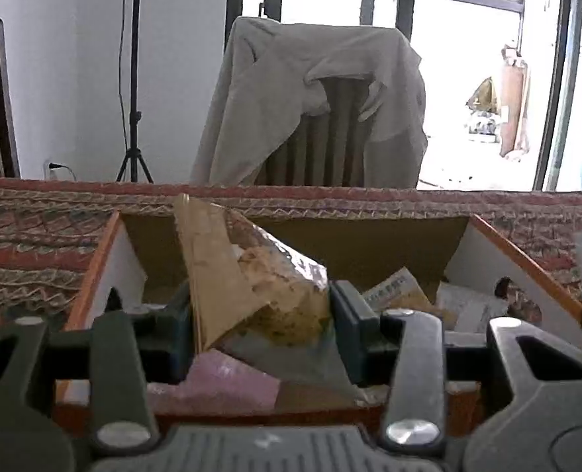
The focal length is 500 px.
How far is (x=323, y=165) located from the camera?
1278 millimetres

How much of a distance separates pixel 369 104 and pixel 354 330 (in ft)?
3.785

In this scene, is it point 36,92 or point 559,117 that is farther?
point 559,117

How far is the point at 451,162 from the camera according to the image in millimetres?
3603

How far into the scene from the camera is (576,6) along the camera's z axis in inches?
80.32

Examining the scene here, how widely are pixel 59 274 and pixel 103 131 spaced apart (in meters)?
1.566

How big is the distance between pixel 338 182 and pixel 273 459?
4.107 ft

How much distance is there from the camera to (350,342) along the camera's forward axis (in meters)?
0.117

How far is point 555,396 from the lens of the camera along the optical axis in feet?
0.220

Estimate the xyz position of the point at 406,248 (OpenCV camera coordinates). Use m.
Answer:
(0.107, 0.013, 0.456)

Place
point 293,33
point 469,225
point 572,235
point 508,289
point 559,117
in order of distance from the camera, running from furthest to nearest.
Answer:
1. point 559,117
2. point 293,33
3. point 572,235
4. point 469,225
5. point 508,289

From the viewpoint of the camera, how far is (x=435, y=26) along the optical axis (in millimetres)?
3428

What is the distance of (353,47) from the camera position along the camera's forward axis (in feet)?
3.807

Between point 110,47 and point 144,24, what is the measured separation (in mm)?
160

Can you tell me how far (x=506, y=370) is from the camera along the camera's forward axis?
8.0 centimetres

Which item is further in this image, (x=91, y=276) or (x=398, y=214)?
(x=398, y=214)

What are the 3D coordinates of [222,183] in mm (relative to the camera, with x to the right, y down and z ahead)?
(-171, -131, 1233)

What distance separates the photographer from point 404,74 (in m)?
1.168

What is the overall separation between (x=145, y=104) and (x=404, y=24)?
1.167m

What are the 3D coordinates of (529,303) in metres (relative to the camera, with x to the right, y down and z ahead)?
(0.190, 0.058, 0.364)

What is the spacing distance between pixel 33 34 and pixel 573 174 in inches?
111.26

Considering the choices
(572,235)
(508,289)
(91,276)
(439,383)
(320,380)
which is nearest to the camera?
(439,383)

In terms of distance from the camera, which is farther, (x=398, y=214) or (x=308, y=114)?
(x=308, y=114)
